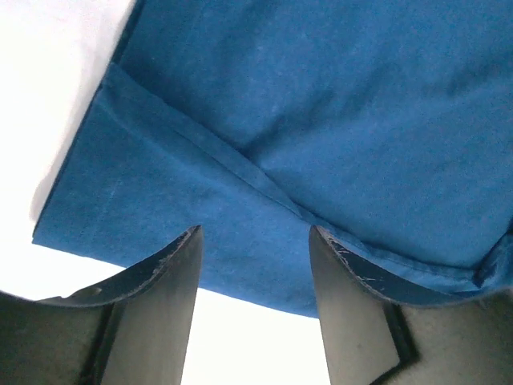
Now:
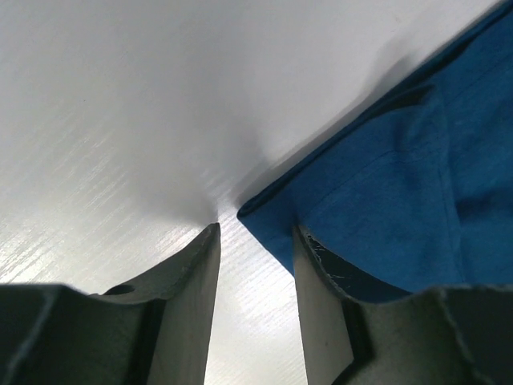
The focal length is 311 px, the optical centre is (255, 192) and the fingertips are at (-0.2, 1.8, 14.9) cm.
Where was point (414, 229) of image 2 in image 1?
[210, 185]
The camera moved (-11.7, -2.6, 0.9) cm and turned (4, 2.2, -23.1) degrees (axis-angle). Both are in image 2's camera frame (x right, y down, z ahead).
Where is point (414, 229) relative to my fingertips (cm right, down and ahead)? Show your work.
Match in image 1: (210, 185)
Lens distortion: small
Without the rotation = (210, 185) rotated by (-4, -2.2, 23.1) degrees = (200, 187)
Shift in x = 200 - 414 = -214 px
Pixels from centre = 200 - 255 = -55 px
Depth = (focal length * move right - pixels from centre * move ahead) / shift = (311 * (-11.7) - (-55) * 0.9) / (-214) = (-3638.7 - (-49.5)) / (-214) = -3589.2 / (-214) = 16.8 cm
Right of the camera ≈ 8.8 cm
Down from the camera ≈ 2.1 cm
Offset = (right, down, depth) - fingertips = (8.8, 2.1, 16.8) - (-0.2, 1.8, 14.9) = (9.0, 0.3, 1.9) cm
If I closed now, would that point be between the fingertips? no
